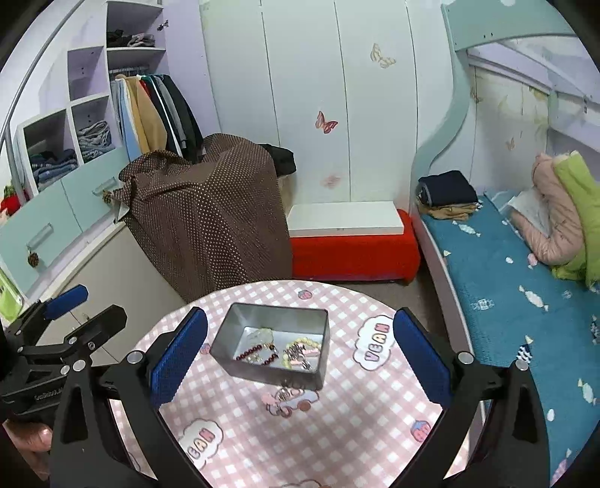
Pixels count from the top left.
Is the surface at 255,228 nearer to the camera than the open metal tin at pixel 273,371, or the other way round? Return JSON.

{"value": "open metal tin at pixel 273,371"}

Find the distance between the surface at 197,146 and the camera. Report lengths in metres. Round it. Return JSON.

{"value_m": 1.14}

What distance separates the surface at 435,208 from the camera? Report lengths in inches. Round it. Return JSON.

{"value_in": 40}

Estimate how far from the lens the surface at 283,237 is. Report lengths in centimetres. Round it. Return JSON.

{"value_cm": 111}

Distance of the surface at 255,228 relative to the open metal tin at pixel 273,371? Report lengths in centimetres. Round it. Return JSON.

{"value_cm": 69}

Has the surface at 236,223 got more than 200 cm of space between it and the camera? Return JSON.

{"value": false}

